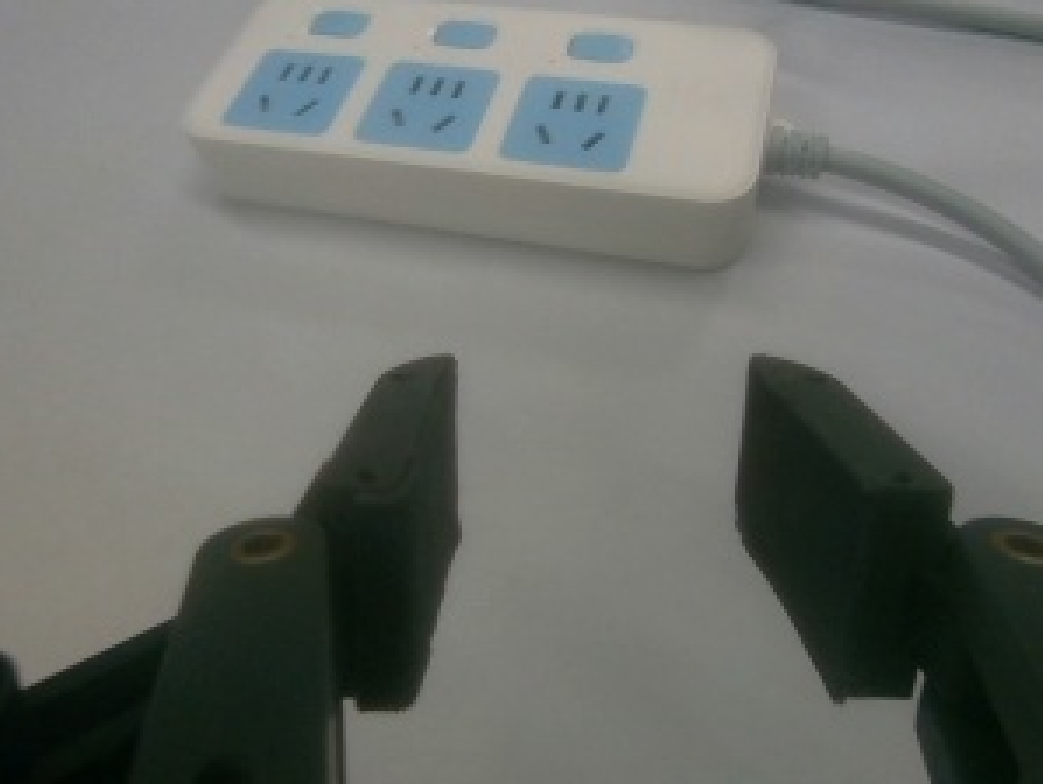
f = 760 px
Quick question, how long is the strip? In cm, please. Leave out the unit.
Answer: 16.4
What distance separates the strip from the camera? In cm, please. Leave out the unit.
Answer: 20.7
